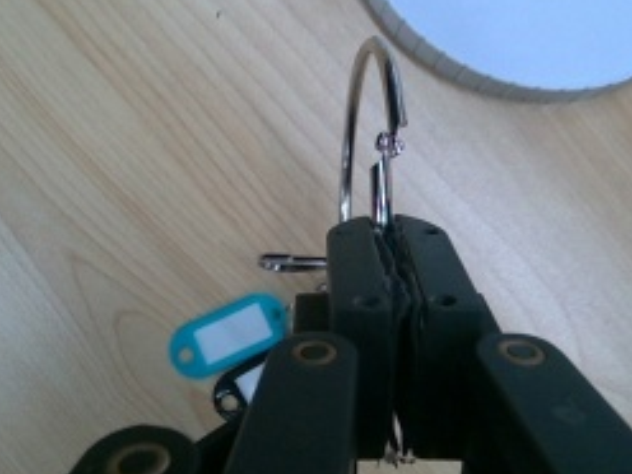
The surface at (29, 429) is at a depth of 8.5in.
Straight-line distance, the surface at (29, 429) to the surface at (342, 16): 8.1in.
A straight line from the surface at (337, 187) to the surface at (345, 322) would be 5.8in long.
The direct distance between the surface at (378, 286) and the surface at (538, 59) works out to 6.6in.
